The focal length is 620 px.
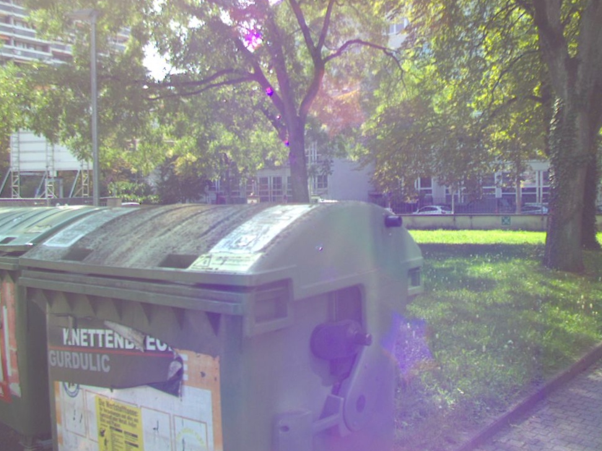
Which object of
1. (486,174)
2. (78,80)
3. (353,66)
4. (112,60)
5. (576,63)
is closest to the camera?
(576,63)

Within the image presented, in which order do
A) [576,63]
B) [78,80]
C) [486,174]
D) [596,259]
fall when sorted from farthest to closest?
[486,174]
[78,80]
[596,259]
[576,63]

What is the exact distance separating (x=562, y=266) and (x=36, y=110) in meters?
10.8

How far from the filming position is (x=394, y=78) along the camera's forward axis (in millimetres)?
22358

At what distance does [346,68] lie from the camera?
22.7m

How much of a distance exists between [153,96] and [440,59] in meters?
8.13

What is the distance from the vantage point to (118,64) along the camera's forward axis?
15669 mm

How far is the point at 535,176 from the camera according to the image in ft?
177

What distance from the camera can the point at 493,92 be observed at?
67.9 ft

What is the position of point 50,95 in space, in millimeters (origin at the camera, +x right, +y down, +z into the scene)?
(-5694, -2874, 13898)

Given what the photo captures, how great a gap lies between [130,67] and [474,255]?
9.55m

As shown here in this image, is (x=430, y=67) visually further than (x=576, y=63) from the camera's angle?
Yes

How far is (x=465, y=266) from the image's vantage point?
1078 centimetres

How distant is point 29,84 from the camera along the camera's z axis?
13152 mm

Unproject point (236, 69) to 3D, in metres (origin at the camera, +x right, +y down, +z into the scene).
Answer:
(-1.72, -4.09, 16.42)

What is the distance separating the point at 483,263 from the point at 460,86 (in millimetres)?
8556

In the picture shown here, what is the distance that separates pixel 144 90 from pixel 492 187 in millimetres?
10151

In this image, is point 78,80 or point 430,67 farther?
point 430,67

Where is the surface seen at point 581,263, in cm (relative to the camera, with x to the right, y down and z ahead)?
(460, 61, 1020)

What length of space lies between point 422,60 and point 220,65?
21.7 feet

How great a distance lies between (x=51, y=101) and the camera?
13.6 metres

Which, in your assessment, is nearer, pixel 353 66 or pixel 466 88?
pixel 466 88

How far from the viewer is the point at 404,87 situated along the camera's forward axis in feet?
76.1
